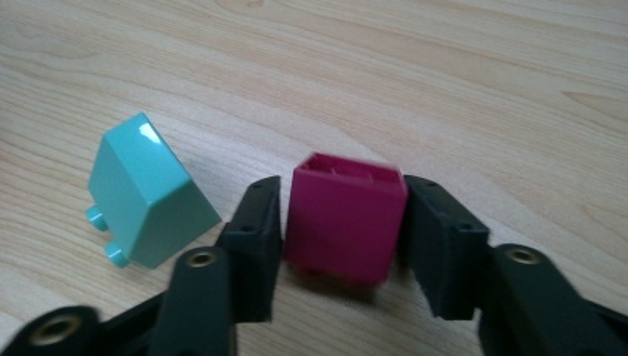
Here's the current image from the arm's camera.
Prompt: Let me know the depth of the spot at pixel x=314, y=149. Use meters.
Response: 0.13 meters.

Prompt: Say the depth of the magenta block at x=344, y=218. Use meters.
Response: 0.08 meters.

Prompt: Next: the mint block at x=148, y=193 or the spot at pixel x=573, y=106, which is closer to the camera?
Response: The mint block at x=148, y=193.

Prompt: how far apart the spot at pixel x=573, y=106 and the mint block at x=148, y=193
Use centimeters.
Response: 17 centimeters.

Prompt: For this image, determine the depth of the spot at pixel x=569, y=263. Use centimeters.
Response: 11 centimeters.

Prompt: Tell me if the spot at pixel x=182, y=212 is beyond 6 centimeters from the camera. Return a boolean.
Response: True

